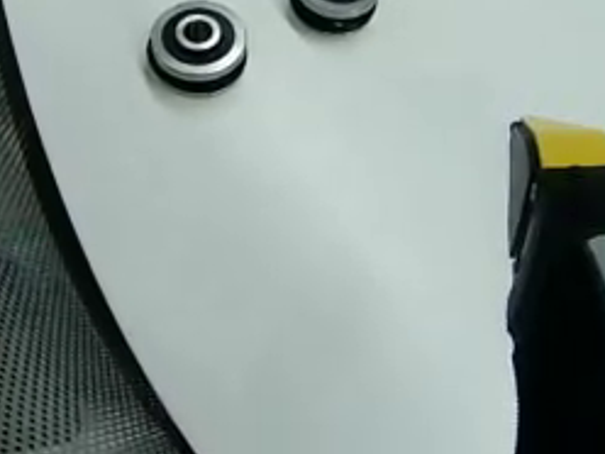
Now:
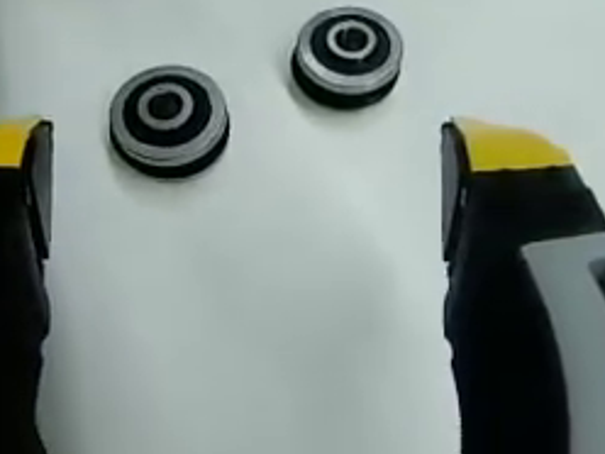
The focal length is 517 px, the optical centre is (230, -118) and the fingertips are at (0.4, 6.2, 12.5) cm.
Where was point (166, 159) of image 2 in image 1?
[201, 75]
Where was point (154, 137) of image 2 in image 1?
[190, 57]
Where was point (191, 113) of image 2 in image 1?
[219, 37]
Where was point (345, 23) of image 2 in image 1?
out of view
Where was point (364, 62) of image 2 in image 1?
out of view
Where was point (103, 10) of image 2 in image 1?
out of view
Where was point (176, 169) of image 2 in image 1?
[209, 84]
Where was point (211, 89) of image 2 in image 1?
[231, 17]
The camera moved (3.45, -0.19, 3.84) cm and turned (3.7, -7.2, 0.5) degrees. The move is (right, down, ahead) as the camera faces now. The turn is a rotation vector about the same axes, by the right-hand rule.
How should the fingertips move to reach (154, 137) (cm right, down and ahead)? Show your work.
In image 1: (190, 57)
Lens distortion: significant, but it mostly cancels in the depth
With the camera's turn undone = (190, 57) rotated by (-3.7, 7.2, -0.5) degrees = (257, 95)
Shift in x = 257 - 154 = 103 px
Pixels from centre = 257 - 230 = 27 px
Depth = (focal length · move right - pixels from centre · move ahead) / shift = (517 · 3.45 - 27 · 3.84) / 103 = (1783.65 - 103.68) / 103 = 1679.97 / 103 = 16.3 cm
Right of the camera ≈ -2.6 cm
Down from the camera ≈ 8.9 cm
Offset = (right, down, depth) - fingertips = (-2.6, 8.9, 16.3) - (0.4, 6.2, 12.5) = (-3.0, 2.7, 3.8) cm
Would the fingertips close on that exact spot? no
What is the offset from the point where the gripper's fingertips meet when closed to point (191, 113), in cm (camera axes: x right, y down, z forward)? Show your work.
In image 1: (219, 37)
Lens distortion: significant, but it mostly cancels in the depth
With the camera's turn undone = (219, 37) rotated by (-3.7, 7.2, -0.5) degrees = (286, 75)
Shift in x = 286 - 191 = 95 px
Pixels from centre = 286 - 230 = 56 px
Depth = (focal length · move right - pixels from centre · move ahead) / shift = (517 · 3.45 - 56 · 3.84) / 95 = (1783.65 - 215.04) / 95 = 1568.61 / 95 = 16.5 cm
Right of the camera ≈ -1.3 cm
Down from the camera ≈ 7.9 cm
Offset = (right, down, depth) - fingertips = (-1.3, 7.9, 16.5) - (0.4, 6.2, 12.5) = (-1.7, 1.7, 4.0) cm
Would the fingertips close on that exact spot? no
